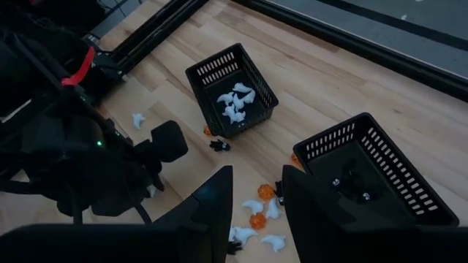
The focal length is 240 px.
If the white ghost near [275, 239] were moved farther out on its current side of the gripper, which way would it go in the image, left or right? Return JSON.

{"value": "right"}

Would pushing the white ghost toward the gripper mean moving it rightward in the camera's view? Return JSON.

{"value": "no"}

